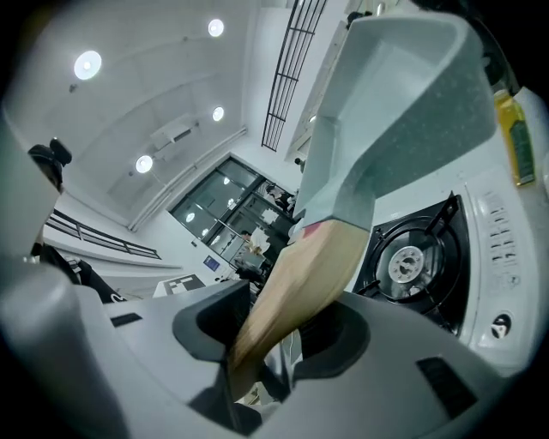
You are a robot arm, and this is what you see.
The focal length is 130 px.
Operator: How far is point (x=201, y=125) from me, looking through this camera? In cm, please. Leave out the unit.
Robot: 437.4
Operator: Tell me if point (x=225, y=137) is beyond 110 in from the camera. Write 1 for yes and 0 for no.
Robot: 1
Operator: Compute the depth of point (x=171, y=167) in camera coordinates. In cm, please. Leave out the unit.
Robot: 413.1
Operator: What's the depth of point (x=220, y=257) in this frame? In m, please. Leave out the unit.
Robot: 3.869
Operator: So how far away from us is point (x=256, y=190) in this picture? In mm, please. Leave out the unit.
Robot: 5426
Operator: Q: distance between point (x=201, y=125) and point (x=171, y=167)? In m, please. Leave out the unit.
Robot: 2.159
